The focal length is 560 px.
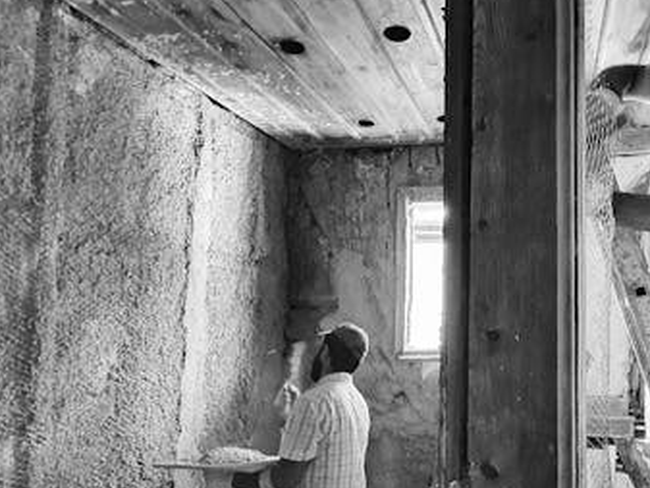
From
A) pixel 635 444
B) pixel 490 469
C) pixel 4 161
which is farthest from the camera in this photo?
pixel 635 444

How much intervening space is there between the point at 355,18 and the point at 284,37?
0.36 m

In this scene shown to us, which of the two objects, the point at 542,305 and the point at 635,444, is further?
the point at 635,444

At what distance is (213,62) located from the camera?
2.86 meters

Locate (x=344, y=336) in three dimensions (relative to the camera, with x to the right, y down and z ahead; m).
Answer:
(0.10, 0.43, 2.54)

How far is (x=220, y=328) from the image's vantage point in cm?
334

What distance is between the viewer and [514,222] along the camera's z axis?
67 cm

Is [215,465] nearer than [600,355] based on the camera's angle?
Yes

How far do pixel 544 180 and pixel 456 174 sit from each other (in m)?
0.12

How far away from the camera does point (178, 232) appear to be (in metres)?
3.03

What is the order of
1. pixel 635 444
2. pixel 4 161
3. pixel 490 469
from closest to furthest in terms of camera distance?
pixel 490 469, pixel 4 161, pixel 635 444

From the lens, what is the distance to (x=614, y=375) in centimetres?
295

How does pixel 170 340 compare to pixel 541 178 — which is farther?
pixel 170 340

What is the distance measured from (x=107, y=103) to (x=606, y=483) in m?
3.16

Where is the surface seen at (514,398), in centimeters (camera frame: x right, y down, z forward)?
(23, 18, 62)

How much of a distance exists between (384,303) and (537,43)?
3088 mm

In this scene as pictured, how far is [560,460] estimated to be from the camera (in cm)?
59

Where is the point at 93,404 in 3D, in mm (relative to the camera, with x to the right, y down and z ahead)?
(-932, 681, 2483)

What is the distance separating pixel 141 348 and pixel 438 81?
1900 millimetres

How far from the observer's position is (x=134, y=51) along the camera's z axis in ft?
9.18

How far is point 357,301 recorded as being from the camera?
379cm

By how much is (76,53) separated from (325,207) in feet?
5.86

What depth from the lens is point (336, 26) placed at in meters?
2.42
